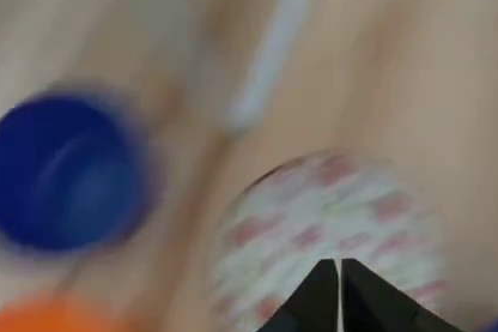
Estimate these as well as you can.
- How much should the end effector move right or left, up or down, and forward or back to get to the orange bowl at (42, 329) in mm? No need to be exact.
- 189 mm left, then 108 mm down, then 121 mm forward
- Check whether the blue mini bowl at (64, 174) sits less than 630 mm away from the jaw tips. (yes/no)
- Yes
